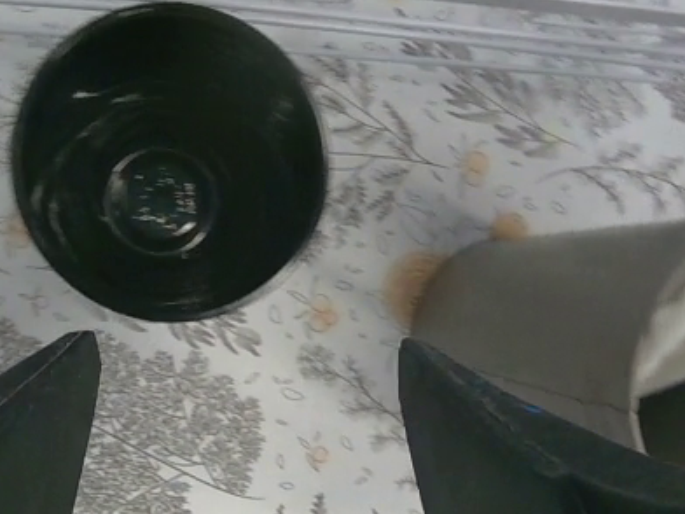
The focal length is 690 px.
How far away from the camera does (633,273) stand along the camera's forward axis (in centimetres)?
21.4

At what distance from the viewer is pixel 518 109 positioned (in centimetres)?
36.5

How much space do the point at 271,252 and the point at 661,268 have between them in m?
0.11

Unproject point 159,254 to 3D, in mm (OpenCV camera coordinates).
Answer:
(-74, -1, 272)

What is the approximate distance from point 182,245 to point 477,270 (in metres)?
0.13

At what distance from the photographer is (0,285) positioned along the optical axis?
0.29 metres

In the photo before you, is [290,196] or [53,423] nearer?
[53,423]

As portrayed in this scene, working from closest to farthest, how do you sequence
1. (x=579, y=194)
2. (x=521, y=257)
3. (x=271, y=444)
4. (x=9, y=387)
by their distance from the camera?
(x=9, y=387) → (x=521, y=257) → (x=271, y=444) → (x=579, y=194)

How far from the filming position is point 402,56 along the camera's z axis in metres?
0.35

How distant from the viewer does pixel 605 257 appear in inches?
9.27

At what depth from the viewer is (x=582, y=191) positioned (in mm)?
374

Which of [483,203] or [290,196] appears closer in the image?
[290,196]

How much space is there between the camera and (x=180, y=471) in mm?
309

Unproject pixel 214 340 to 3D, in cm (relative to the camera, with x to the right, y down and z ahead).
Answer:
(-6.0, 3.9, 31.5)

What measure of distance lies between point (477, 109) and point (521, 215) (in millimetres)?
58

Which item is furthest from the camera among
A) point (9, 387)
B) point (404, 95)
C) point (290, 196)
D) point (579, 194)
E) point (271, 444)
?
point (579, 194)

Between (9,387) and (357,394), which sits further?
(357,394)

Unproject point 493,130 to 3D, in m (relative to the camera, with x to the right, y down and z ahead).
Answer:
(0.075, -0.064, 0.361)

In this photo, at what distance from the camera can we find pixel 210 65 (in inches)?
8.38

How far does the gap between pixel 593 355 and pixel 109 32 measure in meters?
0.17

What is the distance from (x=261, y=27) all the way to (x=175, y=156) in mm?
97

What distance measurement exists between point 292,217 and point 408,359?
0.08m

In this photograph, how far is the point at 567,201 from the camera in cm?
37.1
